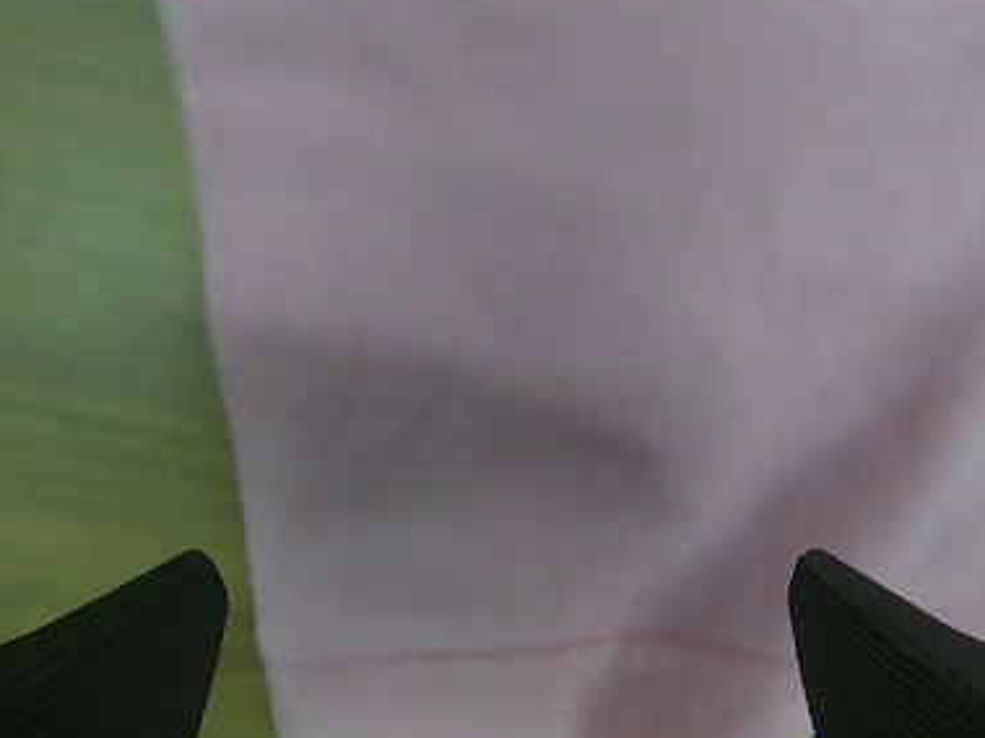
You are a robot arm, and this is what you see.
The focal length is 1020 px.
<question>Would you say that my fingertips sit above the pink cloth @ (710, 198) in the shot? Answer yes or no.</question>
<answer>no</answer>
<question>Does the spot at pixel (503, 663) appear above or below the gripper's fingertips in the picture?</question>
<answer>below</answer>
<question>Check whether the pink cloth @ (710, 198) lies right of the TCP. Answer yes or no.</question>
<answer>yes</answer>
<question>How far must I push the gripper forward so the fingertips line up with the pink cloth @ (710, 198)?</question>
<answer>~1.9 in</answer>
